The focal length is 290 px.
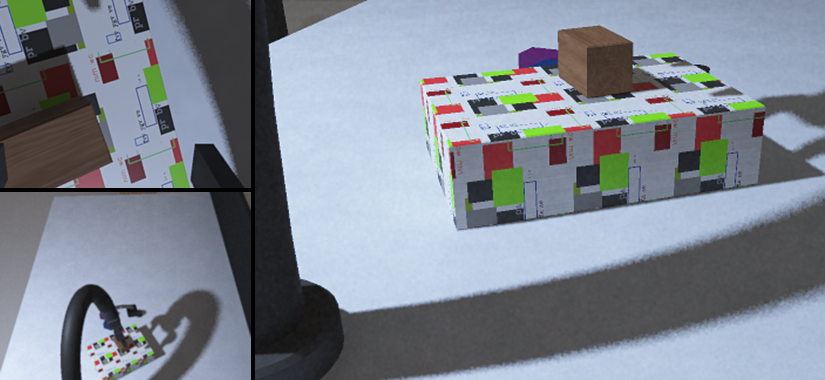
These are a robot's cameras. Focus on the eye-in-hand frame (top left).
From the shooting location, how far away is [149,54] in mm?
208

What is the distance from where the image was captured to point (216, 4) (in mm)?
289

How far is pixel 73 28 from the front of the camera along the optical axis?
0.189 metres

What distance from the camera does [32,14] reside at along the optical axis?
0.590 feet

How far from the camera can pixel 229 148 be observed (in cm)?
31.1

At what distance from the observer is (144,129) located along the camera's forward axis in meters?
0.212
